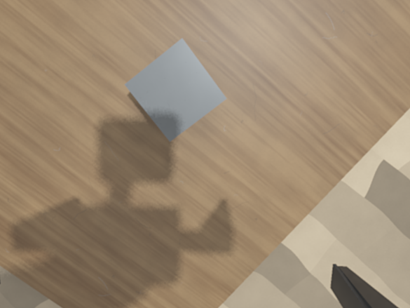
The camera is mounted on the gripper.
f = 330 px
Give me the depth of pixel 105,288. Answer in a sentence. It's 0.276 m away.
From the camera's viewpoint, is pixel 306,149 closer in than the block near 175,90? Nope.
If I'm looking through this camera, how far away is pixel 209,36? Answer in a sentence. It's 0.234 m away.
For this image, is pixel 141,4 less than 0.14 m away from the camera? Nope.
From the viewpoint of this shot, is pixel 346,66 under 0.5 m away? Yep.
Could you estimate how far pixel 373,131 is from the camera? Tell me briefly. Estimated at 0.251 m.
